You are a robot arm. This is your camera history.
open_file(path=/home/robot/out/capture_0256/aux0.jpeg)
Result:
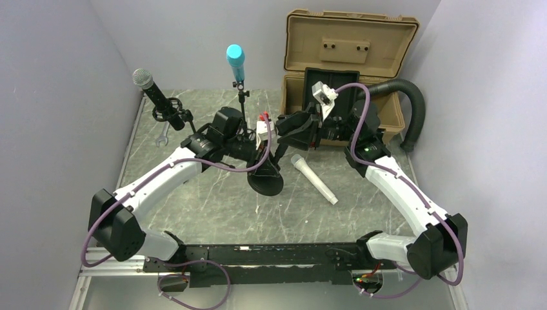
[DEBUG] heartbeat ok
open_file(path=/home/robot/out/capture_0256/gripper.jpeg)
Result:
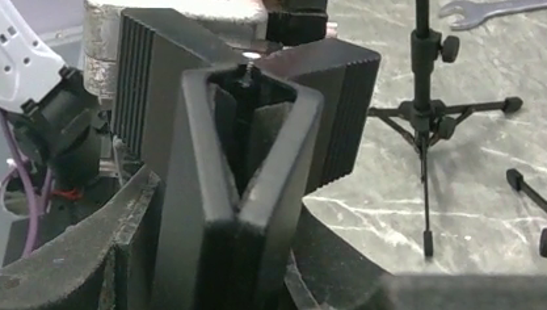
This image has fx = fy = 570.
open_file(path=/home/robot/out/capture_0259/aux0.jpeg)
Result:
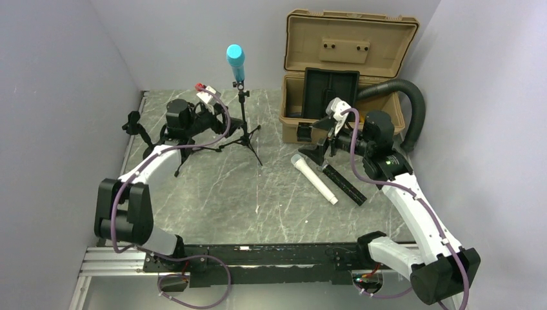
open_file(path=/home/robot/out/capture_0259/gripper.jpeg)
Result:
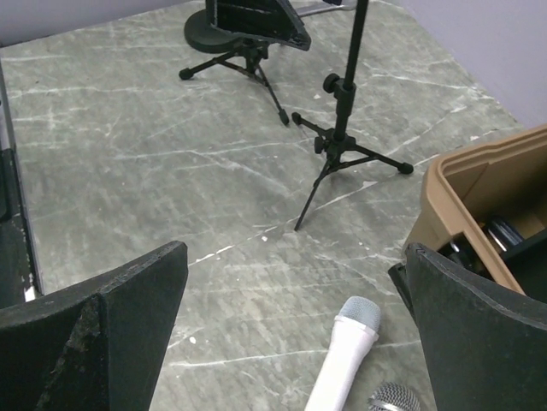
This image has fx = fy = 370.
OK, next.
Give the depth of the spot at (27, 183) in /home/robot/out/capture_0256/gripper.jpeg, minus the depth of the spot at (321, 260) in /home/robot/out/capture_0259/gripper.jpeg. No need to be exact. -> 14 centimeters
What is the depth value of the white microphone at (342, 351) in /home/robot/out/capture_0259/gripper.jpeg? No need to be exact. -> Approximately 37 centimeters
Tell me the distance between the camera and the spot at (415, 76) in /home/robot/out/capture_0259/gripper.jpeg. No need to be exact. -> Approximately 61 centimeters
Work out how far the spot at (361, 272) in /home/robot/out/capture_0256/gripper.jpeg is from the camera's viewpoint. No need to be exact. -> Approximately 8 centimeters
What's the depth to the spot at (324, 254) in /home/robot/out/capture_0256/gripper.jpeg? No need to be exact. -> Approximately 9 centimeters
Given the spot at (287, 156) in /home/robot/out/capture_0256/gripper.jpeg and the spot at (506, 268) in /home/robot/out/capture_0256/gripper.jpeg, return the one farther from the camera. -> The spot at (506, 268) in /home/robot/out/capture_0256/gripper.jpeg
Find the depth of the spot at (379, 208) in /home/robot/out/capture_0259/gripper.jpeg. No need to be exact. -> Approximately 49 centimeters
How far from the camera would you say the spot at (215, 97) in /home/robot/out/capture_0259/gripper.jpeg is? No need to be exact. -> Approximately 59 centimeters
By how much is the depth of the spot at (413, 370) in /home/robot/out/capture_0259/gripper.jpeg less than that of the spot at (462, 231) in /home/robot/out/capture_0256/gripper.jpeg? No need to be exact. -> 13 centimeters
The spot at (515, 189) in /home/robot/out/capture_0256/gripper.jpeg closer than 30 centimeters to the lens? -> No
